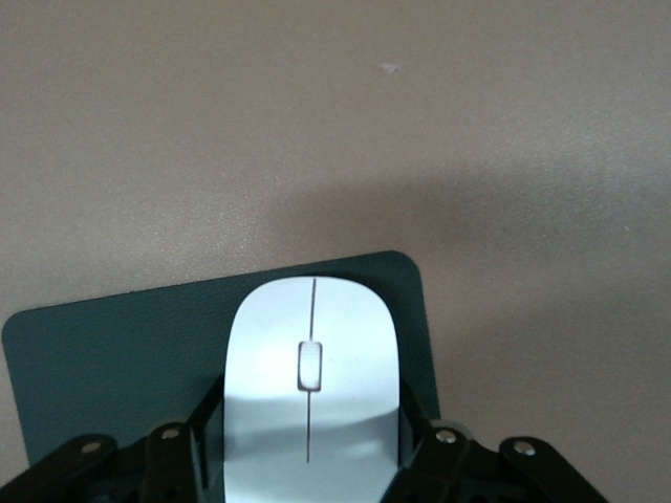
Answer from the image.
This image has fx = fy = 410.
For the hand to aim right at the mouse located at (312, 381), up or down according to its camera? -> Up.
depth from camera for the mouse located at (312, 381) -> 12.9 centimeters.
